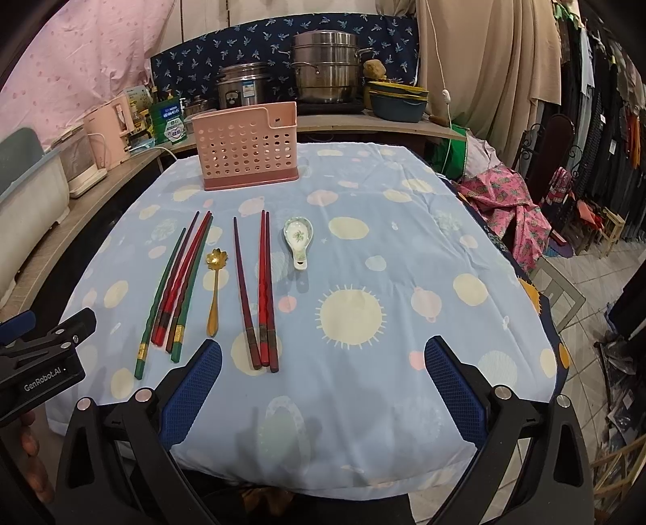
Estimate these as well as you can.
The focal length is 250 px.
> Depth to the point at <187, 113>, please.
93.2 cm
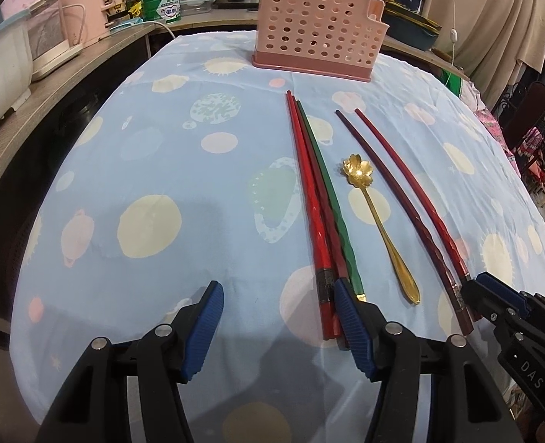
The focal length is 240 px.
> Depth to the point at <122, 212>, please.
14.1 cm
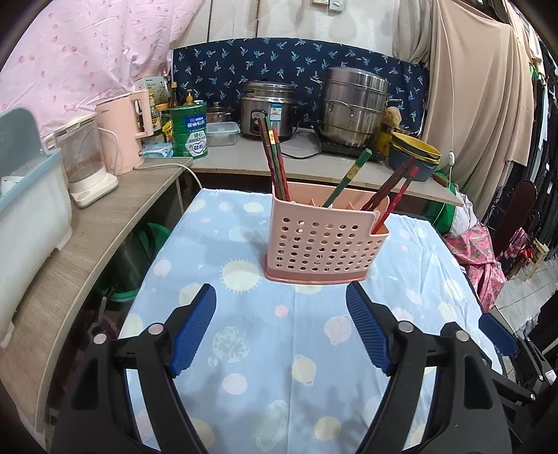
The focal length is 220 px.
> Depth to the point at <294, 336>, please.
26.7 cm
